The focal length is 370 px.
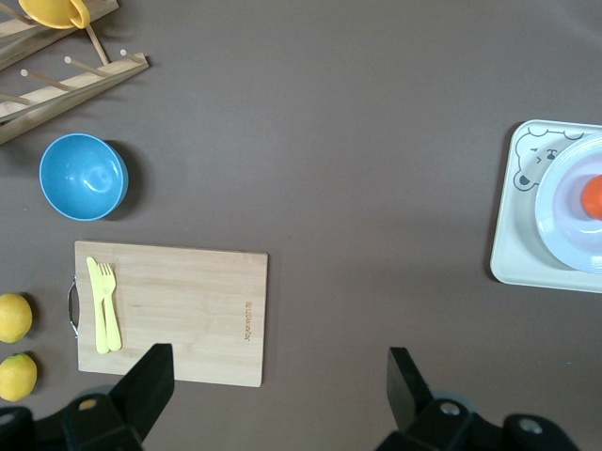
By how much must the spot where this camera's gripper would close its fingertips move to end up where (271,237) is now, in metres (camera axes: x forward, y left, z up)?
(0.451, 0.044, 0.049)

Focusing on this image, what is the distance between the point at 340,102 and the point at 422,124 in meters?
0.14

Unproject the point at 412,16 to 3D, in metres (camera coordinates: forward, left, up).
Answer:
(0.560, -0.168, 0.331)

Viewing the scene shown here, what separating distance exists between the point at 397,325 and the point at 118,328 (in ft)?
1.59

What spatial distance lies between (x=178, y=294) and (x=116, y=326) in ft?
0.42

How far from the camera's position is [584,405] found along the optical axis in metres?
0.63

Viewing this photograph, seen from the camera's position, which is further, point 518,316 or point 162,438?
point 162,438

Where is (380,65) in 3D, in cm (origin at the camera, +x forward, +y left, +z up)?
(57.2, -12.1, 25.9)

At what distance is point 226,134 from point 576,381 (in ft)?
2.40

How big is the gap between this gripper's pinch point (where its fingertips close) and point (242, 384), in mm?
533

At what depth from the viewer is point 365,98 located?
1.901 ft

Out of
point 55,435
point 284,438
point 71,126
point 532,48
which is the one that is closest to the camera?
point 55,435

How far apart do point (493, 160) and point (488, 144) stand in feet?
0.09

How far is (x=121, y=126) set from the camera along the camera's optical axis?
600 mm

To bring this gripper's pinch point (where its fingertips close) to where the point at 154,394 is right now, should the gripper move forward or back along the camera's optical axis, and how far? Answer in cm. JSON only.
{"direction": "back", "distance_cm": 3.3}

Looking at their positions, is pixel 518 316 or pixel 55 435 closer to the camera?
pixel 55 435

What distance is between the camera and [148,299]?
627 millimetres

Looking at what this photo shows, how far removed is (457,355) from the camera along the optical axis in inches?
24.79

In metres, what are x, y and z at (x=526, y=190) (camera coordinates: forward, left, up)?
(0.586, -0.360, 0.064)

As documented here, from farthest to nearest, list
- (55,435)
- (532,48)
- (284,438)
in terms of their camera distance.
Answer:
(284,438), (532,48), (55,435)

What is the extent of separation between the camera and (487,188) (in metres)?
0.59

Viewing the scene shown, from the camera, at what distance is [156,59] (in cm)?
58.4

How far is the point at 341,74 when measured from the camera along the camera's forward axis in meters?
0.58

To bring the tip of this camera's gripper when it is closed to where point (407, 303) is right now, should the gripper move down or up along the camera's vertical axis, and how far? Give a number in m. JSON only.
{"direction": "down", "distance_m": 0.063}

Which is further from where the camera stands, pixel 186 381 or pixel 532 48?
pixel 186 381

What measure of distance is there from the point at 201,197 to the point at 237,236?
0.09 m

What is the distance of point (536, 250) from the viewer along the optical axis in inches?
23.52
